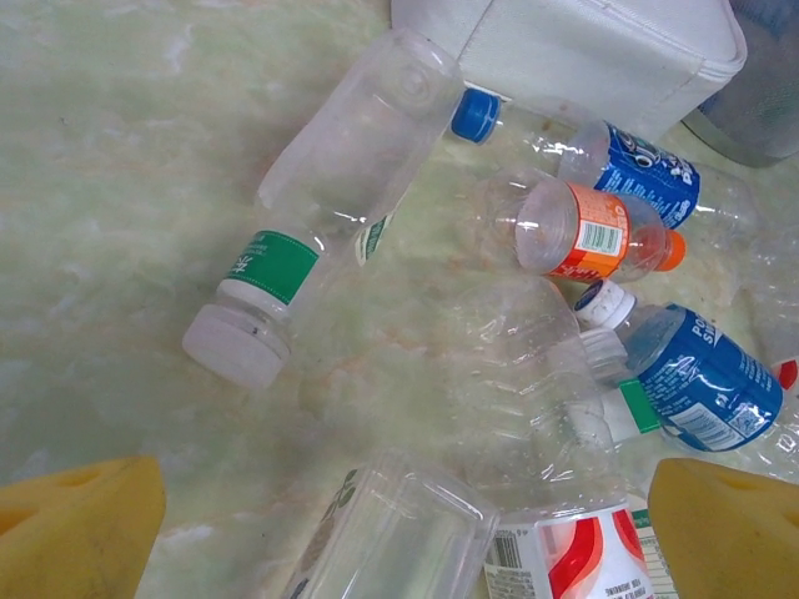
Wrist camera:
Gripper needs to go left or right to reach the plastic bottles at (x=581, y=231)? right
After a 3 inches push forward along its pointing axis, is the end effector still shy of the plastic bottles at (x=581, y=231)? yep
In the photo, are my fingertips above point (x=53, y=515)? yep
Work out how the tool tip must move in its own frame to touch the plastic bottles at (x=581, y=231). right: 3.8 inches, down: 1.1 inches, forward: 7.4 inches
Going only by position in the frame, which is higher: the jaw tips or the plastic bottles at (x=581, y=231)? the plastic bottles at (x=581, y=231)
